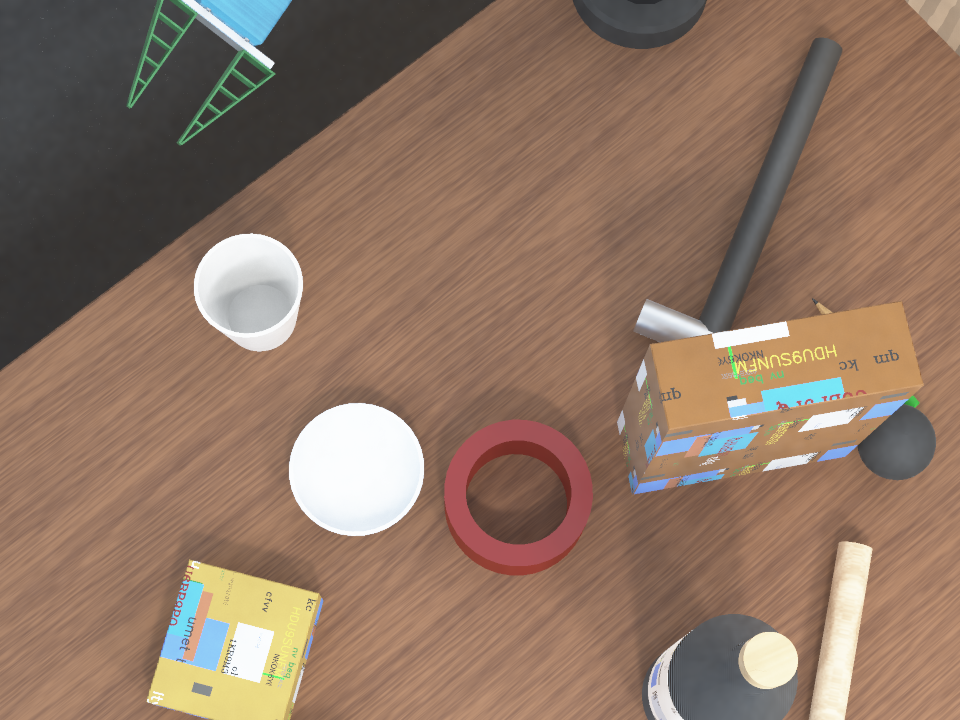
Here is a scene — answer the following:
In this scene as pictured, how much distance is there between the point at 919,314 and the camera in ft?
4.217

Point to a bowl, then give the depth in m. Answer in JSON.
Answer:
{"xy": [356, 469], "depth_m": 1.242}

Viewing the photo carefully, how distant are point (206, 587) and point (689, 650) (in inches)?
14.11

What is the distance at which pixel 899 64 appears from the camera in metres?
1.340

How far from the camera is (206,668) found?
1162mm

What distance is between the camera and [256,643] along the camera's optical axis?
3.830 ft

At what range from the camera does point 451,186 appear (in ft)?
4.287

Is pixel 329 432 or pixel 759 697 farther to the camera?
pixel 329 432

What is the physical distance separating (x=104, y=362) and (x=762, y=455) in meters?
0.497

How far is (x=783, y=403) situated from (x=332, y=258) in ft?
1.337

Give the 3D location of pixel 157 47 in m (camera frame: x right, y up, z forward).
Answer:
(-0.274, 0.265, 1.415)

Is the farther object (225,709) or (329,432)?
(329,432)

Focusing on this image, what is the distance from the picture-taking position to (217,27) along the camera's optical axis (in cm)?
118.4

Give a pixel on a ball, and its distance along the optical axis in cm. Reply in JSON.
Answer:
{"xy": [899, 445], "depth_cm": 120.1}

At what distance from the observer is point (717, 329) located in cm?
125.3

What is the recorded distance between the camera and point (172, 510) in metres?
1.236

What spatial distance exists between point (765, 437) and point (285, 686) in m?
0.374

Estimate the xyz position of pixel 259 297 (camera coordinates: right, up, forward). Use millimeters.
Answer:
(-169, 48, 1276)

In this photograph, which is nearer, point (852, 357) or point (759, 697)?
point (759, 697)
